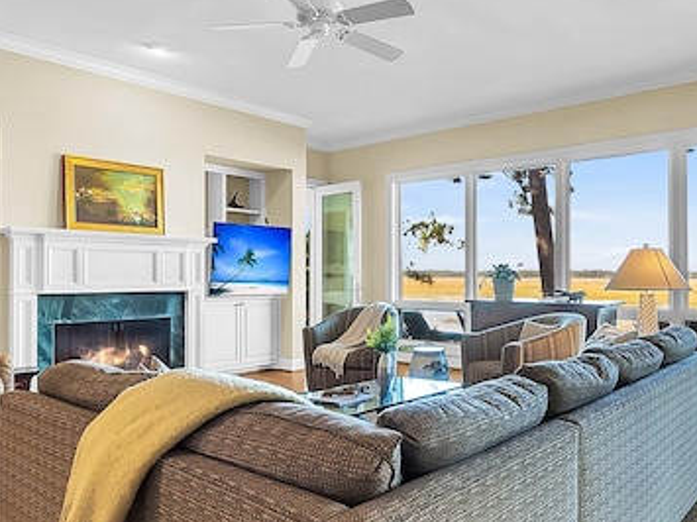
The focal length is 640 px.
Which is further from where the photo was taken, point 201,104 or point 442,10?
point 201,104

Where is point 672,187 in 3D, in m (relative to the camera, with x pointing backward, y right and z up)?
(-5.58, 2.89, 0.66)

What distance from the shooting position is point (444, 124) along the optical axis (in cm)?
723

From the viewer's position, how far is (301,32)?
4640 mm

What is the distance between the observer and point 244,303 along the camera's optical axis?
6.87 meters

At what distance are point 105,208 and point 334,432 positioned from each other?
470 cm

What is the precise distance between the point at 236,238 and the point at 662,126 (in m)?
4.21

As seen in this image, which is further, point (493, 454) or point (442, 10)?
point (442, 10)

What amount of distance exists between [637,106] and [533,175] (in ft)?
4.13

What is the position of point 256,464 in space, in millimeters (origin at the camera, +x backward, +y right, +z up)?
(-1282, -182, -406)

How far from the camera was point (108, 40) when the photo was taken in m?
4.83

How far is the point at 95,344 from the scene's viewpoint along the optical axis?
5.46 meters

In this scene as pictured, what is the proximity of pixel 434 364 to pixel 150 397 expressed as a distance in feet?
9.12

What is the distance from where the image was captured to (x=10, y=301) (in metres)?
4.86

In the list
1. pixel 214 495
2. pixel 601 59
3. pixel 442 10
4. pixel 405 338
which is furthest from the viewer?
pixel 405 338

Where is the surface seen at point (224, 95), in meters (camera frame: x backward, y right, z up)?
(-6.24, -1.19, 1.60)

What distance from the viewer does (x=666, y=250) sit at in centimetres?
559

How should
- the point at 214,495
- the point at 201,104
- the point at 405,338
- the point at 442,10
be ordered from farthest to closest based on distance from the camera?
the point at 405,338, the point at 201,104, the point at 442,10, the point at 214,495

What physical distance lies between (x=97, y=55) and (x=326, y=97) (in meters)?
2.10

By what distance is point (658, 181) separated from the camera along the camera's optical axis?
5701 mm

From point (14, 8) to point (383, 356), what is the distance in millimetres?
3301

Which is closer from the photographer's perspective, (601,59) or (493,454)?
(493,454)

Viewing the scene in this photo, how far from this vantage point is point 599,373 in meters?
2.00
